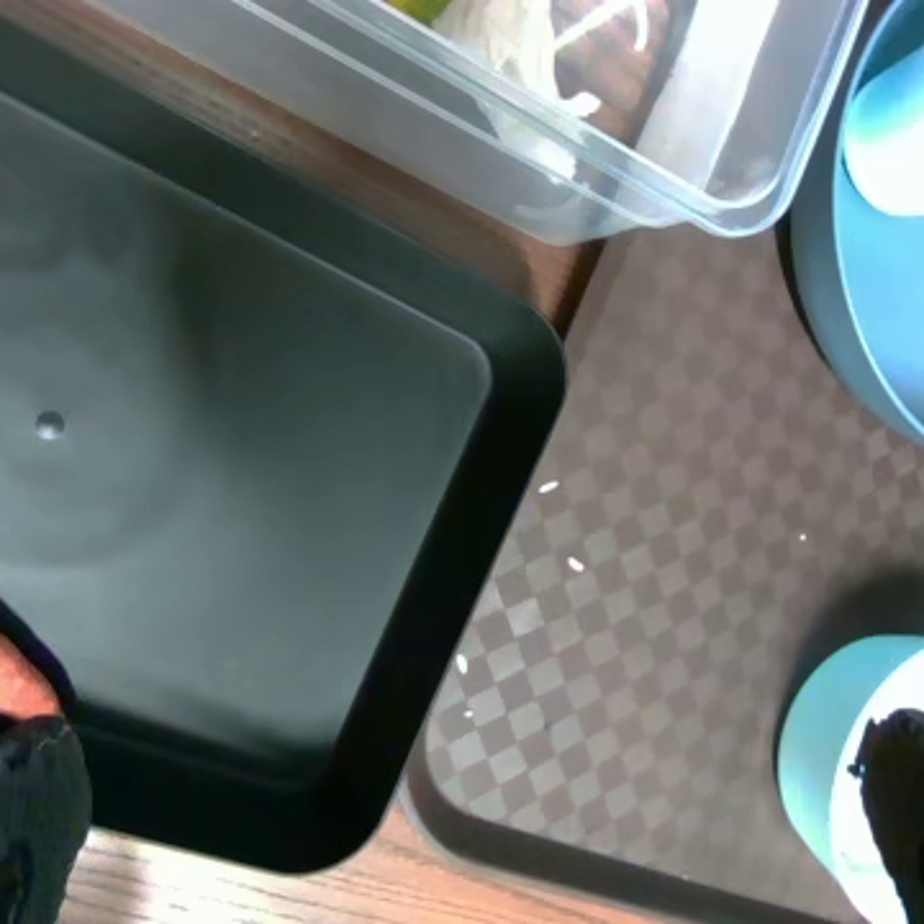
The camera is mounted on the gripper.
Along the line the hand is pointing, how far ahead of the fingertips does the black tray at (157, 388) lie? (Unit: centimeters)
17.2

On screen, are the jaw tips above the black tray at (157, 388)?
no

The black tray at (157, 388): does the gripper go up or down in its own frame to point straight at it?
down

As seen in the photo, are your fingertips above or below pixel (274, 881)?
above

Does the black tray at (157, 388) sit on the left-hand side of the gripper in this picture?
yes

